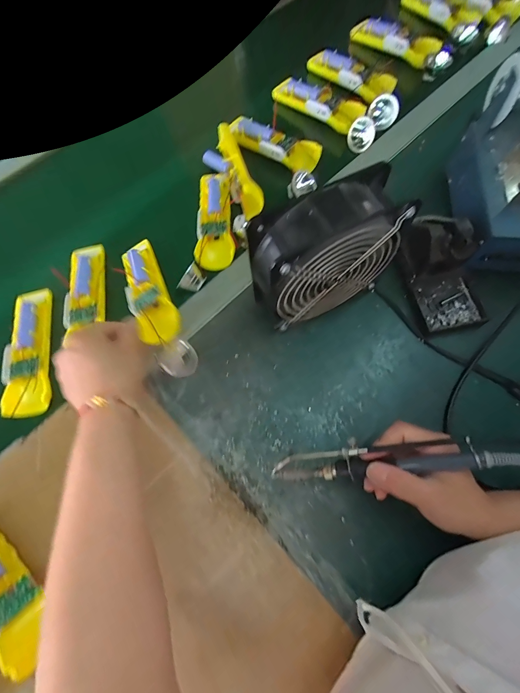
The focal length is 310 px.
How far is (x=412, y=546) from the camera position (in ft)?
0.964

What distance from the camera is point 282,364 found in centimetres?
37.1

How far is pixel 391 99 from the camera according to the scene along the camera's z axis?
0.420 meters

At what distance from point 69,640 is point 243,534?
0.168 m

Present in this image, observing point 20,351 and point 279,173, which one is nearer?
point 20,351

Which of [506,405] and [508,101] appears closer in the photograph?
[508,101]

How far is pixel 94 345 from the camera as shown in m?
0.269

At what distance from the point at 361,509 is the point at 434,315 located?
235mm

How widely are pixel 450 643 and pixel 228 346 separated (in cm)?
30.6

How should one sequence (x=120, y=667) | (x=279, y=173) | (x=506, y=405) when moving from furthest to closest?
(x=279, y=173), (x=506, y=405), (x=120, y=667)

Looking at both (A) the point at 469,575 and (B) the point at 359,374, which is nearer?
(A) the point at 469,575

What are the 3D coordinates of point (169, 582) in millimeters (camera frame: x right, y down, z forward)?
(-85, 223, 295)

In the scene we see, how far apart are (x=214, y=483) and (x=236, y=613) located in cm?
11.1

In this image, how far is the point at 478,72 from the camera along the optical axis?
1.415 ft

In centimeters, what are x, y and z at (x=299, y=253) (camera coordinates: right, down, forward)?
(3.2, -7.4, 24.9)

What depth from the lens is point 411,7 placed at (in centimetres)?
46.4

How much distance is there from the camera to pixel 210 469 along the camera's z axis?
33.0 cm

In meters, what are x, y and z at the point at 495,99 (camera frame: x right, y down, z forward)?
(0.231, -0.243, 0.308)

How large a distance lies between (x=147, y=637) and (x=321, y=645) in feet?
0.560

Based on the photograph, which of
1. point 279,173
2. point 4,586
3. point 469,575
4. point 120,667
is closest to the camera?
point 120,667

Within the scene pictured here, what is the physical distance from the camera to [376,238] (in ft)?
0.921

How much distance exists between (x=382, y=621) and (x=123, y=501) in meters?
0.208

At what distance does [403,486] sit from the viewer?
0.254 metres
